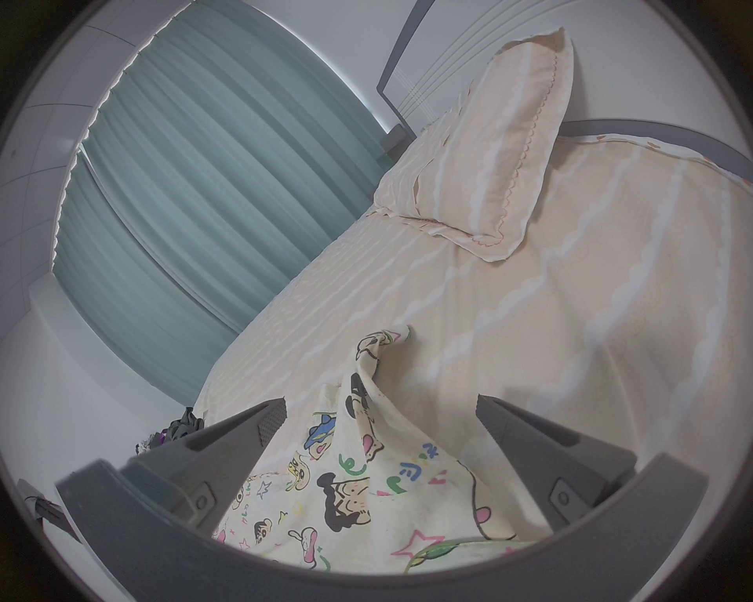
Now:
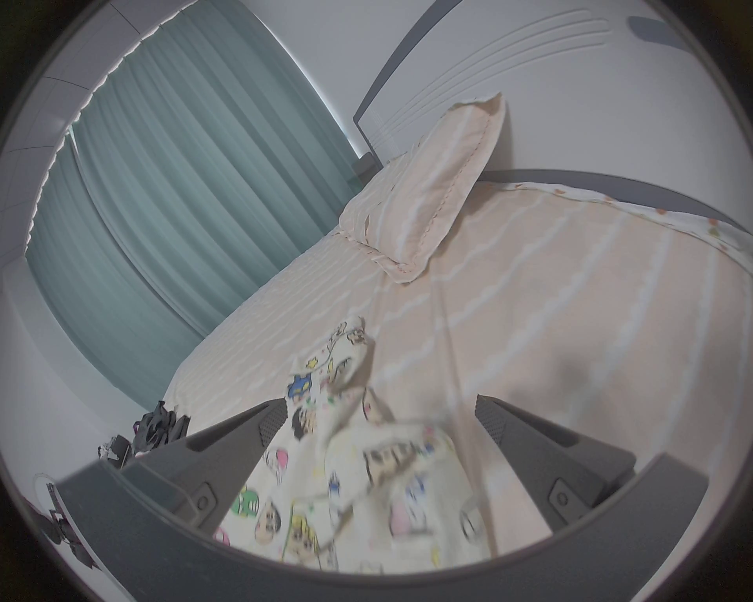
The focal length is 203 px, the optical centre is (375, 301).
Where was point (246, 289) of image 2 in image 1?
[278, 283]
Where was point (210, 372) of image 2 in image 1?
[238, 377]
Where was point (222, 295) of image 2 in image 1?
[254, 291]
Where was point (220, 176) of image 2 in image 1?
[240, 168]
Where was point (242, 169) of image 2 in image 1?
[263, 158]
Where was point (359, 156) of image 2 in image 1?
[387, 131]
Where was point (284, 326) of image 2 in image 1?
[317, 327]
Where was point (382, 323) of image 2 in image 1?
[475, 328]
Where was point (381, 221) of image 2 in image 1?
[440, 178]
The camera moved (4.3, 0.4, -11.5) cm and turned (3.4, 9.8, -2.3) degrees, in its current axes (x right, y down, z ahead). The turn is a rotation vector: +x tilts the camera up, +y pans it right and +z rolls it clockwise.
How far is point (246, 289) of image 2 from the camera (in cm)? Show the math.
Same point in image 1: (278, 283)
Lens distortion: too large to triangulate
Depth by eye ≈ 132.8 cm
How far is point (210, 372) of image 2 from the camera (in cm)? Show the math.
Same point in image 1: (238, 377)
Lens distortion: too large to triangulate
Depth by eye ≈ 57.5 cm
